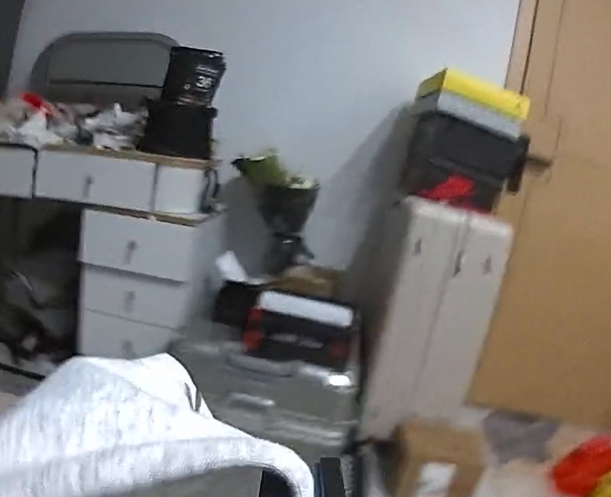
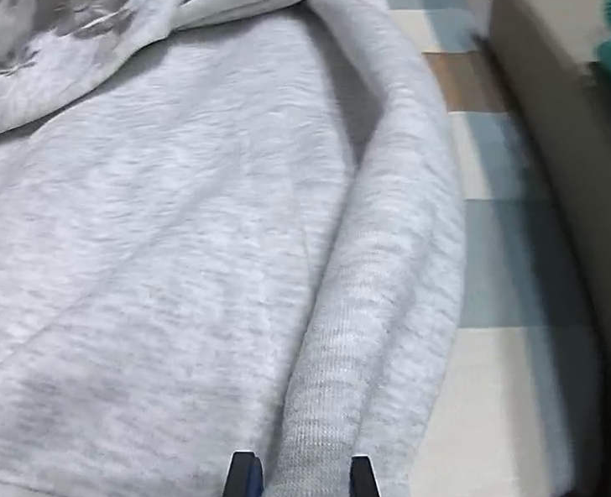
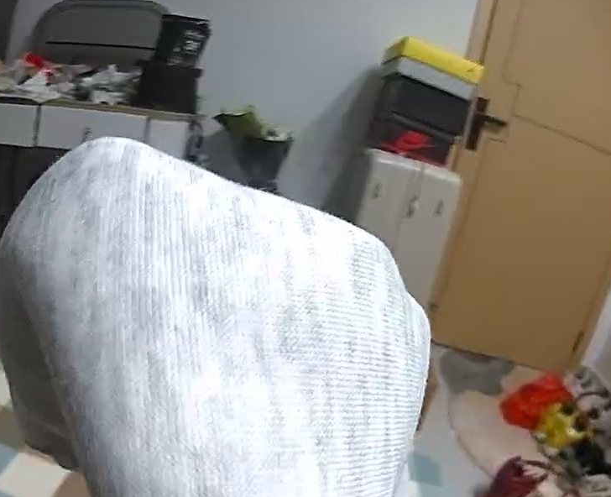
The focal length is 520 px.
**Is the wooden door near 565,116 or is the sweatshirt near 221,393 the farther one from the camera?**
The wooden door.

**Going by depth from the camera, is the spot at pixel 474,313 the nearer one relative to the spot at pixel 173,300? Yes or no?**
No.

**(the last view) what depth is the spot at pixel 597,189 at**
About 1.85 metres.

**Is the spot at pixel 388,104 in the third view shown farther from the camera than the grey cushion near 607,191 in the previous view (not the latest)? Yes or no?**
Yes.

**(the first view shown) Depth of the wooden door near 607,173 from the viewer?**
About 1.65 metres.

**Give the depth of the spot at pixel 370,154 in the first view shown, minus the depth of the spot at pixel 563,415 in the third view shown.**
0.27 metres.

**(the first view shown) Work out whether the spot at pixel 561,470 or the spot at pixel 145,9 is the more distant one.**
The spot at pixel 145,9.

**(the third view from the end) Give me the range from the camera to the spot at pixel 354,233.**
About 1.77 metres.

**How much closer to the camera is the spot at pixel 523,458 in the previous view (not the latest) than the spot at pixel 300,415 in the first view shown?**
0.99 metres.

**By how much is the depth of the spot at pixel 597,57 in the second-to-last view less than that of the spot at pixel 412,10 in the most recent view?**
1.54 metres.

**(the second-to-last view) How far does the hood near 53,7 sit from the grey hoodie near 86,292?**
About 0.25 metres.

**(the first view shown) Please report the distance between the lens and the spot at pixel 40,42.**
About 1.73 metres.

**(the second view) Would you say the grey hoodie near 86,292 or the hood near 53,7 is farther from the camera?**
The hood.

